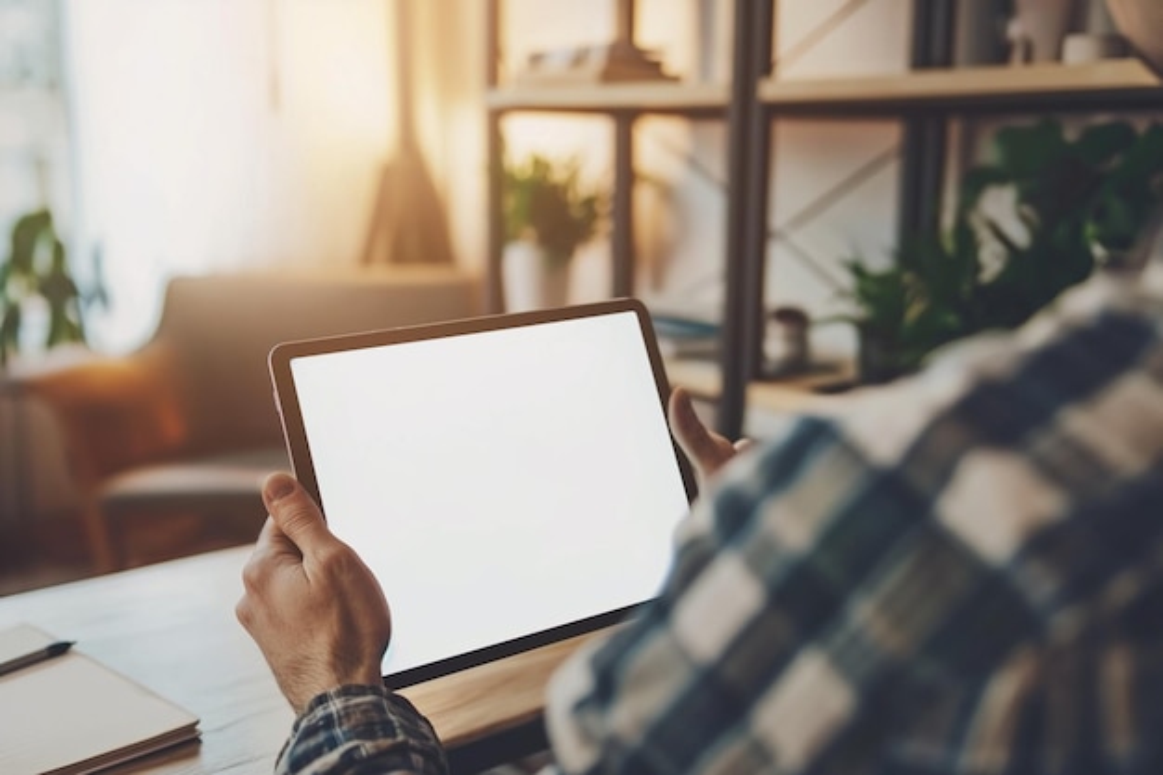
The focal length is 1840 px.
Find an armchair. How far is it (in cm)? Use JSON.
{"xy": [212, 391], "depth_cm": 373.0}
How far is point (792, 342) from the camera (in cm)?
295.4
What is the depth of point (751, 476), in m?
1.195
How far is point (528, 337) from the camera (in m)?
1.734
